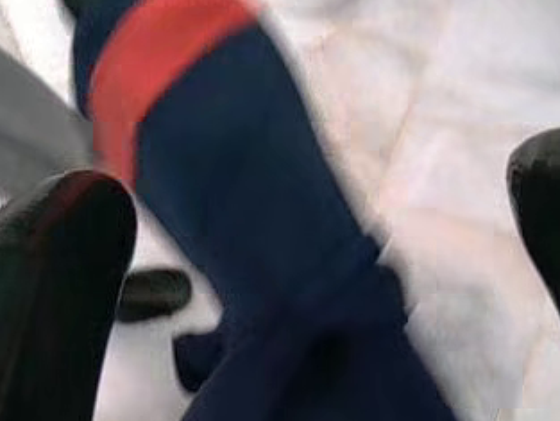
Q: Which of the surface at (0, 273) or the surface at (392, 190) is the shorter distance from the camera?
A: the surface at (0, 273)
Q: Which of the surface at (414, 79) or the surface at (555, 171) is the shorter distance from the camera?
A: the surface at (555, 171)
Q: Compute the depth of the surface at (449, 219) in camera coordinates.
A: about 39.1 in
